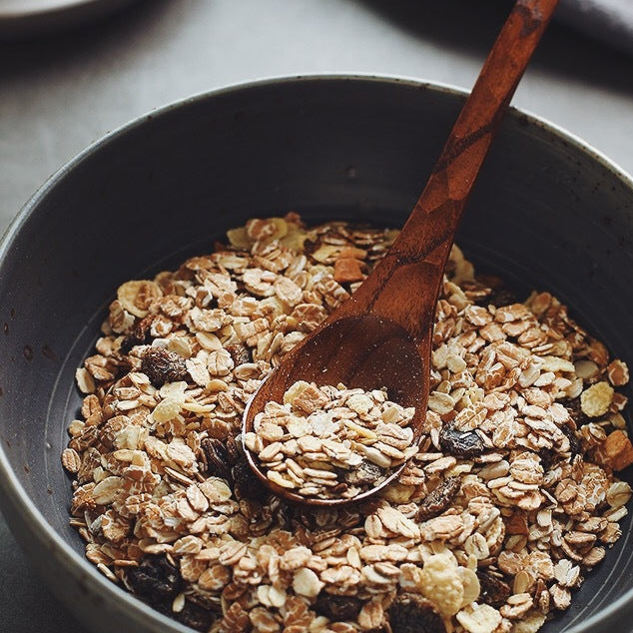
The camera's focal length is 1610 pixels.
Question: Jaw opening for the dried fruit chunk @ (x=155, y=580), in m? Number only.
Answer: 0.010

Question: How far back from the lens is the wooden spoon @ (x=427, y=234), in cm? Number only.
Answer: 36.3

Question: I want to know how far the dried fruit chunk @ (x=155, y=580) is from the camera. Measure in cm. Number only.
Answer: 32.3

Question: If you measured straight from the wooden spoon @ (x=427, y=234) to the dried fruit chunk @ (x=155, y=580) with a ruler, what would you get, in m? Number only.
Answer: 0.098

